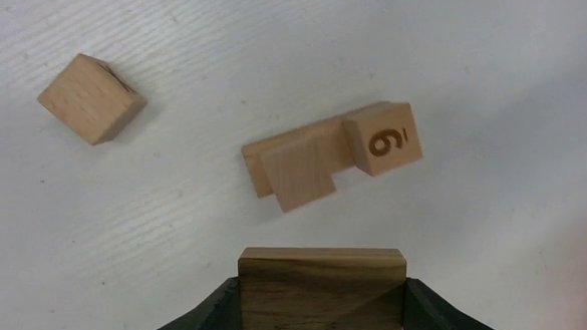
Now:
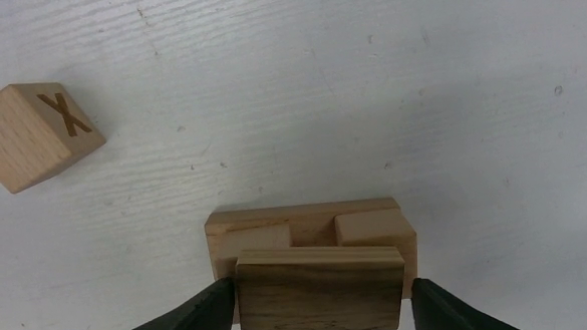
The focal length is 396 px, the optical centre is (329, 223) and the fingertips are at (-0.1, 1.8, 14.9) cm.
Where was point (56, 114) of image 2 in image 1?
[112, 77]
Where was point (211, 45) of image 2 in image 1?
[216, 5]
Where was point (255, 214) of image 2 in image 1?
[279, 137]
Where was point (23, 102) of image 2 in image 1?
[90, 66]
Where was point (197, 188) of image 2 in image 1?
[227, 125]
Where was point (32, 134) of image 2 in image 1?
[101, 90]
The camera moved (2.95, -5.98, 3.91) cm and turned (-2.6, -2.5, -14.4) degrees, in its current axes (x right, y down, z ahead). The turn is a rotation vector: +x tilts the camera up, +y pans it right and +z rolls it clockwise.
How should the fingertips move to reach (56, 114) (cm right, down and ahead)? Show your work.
Same point in image 1: (112, 77)
Lens distortion: small
With the camera's turn undone = (112, 77) rotated by (2.6, 2.5, 14.4) degrees = (174, 12)
Disparity in x = 174 - 56 = 118 px
Pixels from centre = 174 - 329 = -155 px
Depth = (focal length * move right - pixels from centre * move ahead) / disparity = (396 * 2.95 - (-155) * 3.91) / 118 = (1168.2 - (-606.05)) / 118 = 1774.25 / 118 = 15.0 cm
Right of the camera: about -10.5 cm
Down from the camera: about -4.2 cm
Offset = (right, down, depth) - fingertips = (-10.5, -4.2, 15.0) - (-0.1, 1.8, 14.9) = (-10.4, -6.0, 0.1) cm
Between the fingers? no
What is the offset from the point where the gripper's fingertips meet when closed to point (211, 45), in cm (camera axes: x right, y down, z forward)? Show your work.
Same point in image 1: (216, 5)
Lens distortion: small
With the camera's turn undone = (216, 5) rotated by (2.6, 2.5, 14.4) degrees = (292, -37)
Disparity in y = -37 - 45 = -82 px
Pixels from centre = -37 - 223 = -260 px
Depth = (focal length * move down - pixels from centre * move ahead) / disparity = (396 * (-5.98) - (-260) * 3.91) / (-82) = (-2368.08 - (-1016.6)) / (-82) = -1351.48 / (-82) = 16.5 cm
Right of the camera = (x - centre x) * depth / focal length = (211 - 329) * 16.5 / 396 = -4.9 cm
Down from the camera = (y - centre y) * depth / focal length = (45 - 223) * 16.5 / 396 = -7.4 cm
Offset = (right, down, depth) - fingertips = (-4.9, -7.4, 16.5) - (-0.1, 1.8, 14.9) = (-4.8, -9.2, 1.6) cm
Between the fingers? no
